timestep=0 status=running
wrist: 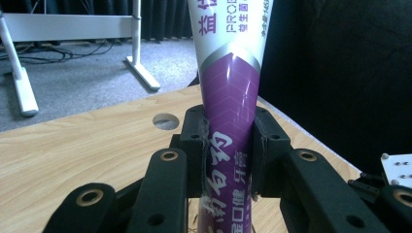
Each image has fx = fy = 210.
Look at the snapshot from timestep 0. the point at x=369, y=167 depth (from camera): 101.5cm.
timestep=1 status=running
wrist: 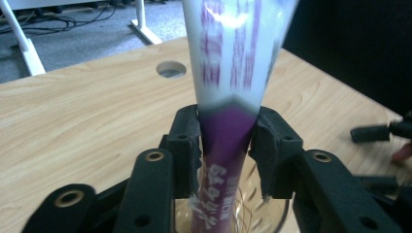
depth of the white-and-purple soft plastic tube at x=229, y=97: 8.2cm.
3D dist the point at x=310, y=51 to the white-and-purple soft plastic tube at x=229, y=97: 123.4cm.
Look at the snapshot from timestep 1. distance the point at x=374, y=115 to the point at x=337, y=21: 85.5cm.
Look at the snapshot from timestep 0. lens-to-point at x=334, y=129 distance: 110.0cm.
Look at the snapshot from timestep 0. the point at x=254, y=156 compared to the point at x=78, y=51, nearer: The point at x=254, y=156.
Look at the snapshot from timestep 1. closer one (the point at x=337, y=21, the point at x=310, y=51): The point at x=337, y=21.
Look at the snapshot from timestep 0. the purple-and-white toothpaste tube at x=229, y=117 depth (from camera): 8.7cm.
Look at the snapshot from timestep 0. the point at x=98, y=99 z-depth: 133.8cm.
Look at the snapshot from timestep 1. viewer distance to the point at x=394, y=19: 83.6cm.
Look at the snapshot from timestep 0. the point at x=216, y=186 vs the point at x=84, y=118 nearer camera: The point at x=216, y=186.
